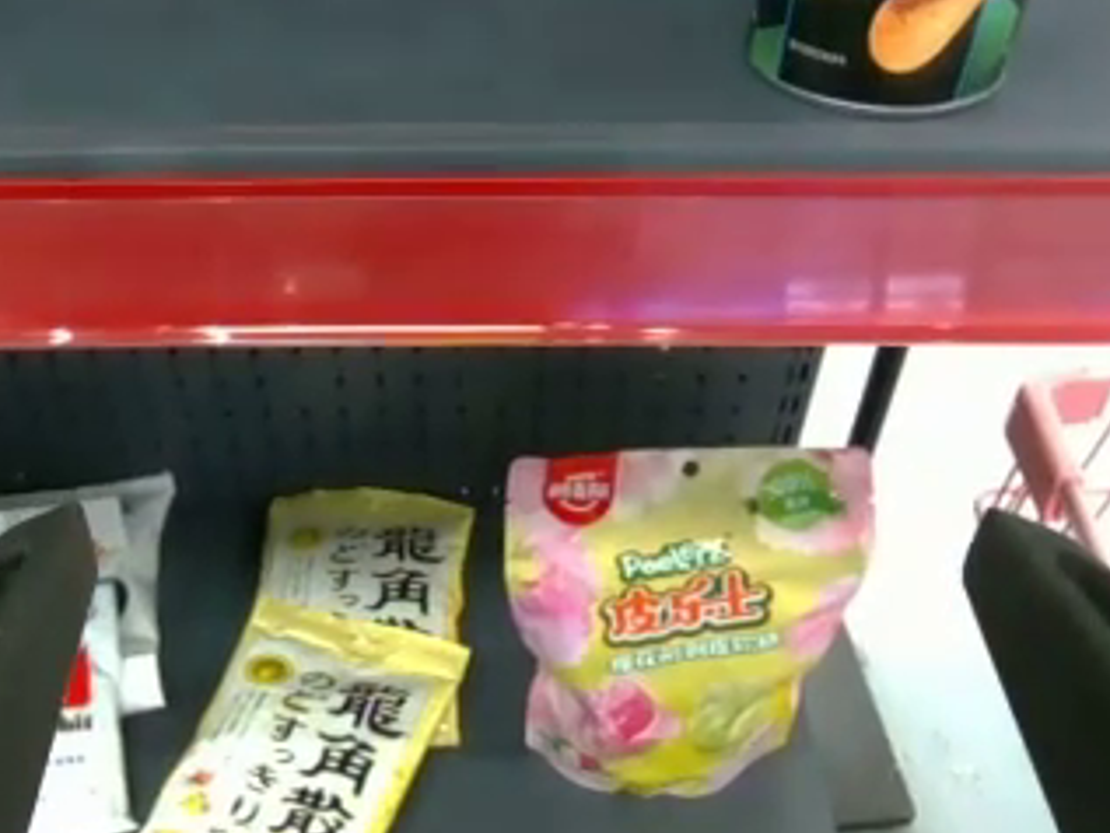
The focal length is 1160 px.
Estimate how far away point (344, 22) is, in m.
0.321
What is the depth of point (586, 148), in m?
0.273
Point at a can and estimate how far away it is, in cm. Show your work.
Position in the image: (880, 26)
Edge pixels: (751, 35), (1017, 35)
Apparent size = 1017 - 751 = 266 px
True size ≈ 6.2 cm
Distance from the camera = focal length · true size / apparent size = 1160 · 6.2 / 266 = 27.0 cm
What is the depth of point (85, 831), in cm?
62.1
